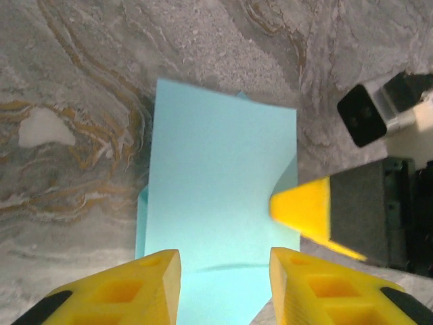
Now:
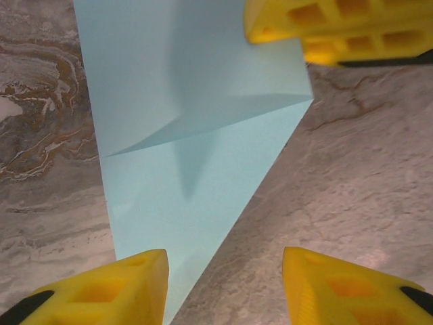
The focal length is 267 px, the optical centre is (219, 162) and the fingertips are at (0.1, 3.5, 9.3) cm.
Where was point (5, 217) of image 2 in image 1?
[4, 260]
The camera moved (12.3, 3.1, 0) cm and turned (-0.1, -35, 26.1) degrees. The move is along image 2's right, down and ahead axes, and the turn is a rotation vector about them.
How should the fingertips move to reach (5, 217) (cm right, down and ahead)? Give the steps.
Same point in image 1: (4, 260)
Lens distortion: small
Corrected for the turn = (4, 260) rotated by (0.1, 35, -26.1) degrees = (246, 278)
Parallax in x = 246 − 5 = 241 px
Pixels from centre = 246 − 219 = 27 px
Depth = (focal length × move right − pixels from centre × move ahead) / parallax = (267 × 12.3 − 27 × 0) / 241 = (3284.1 − 0) / 241 = 3284.1 / 241 = 13.6 cm
Right of the camera ≈ -11.1 cm
Down from the camera ≈ 2.8 cm
Offset = (right, down, depth) − fingertips = (-11.1, 2.8, 13.6) − (0.1, 3.5, 9.3) = (-11.2, -0.7, 4.3) cm
Between the fingers? no
